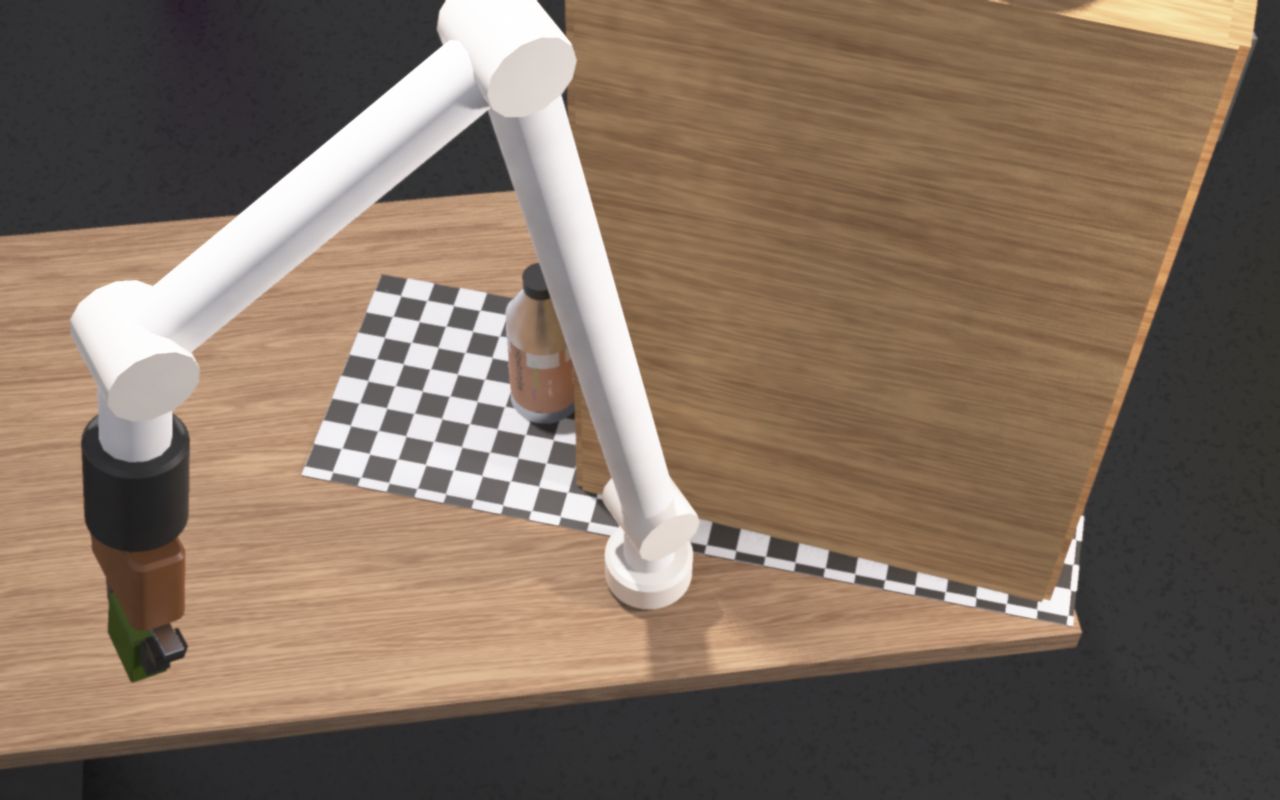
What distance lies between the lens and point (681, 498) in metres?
1.505

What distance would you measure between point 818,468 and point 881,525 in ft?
0.269

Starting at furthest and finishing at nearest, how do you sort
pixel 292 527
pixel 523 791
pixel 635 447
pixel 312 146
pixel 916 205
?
pixel 312 146 → pixel 523 791 → pixel 292 527 → pixel 635 447 → pixel 916 205

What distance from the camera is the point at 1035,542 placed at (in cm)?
152.2

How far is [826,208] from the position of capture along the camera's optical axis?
1289 millimetres

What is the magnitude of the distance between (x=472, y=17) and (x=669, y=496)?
0.544 metres

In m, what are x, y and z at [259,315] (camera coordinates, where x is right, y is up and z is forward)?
(-0.348, 0.077, 1.759)

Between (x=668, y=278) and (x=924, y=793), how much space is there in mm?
1242

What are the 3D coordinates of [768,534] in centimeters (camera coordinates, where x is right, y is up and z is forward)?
(10.8, -11.3, 162.0)

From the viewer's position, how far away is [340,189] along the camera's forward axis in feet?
3.455

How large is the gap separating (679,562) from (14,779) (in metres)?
0.930

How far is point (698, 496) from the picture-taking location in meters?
1.605

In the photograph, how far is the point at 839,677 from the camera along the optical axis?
8.300 feet

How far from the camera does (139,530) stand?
115.7 cm

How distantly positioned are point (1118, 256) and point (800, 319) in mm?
242

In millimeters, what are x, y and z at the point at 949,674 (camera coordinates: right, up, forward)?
(408, -362, 2535)

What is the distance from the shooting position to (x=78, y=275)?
1.785m

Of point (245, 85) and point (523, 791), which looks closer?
point (523, 791)

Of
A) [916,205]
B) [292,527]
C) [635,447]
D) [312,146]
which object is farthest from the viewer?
[312,146]

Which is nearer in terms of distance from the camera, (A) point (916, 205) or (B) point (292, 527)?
(A) point (916, 205)

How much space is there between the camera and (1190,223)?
3017mm

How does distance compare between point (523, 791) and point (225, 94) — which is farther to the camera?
point (225, 94)

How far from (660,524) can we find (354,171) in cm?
51.4
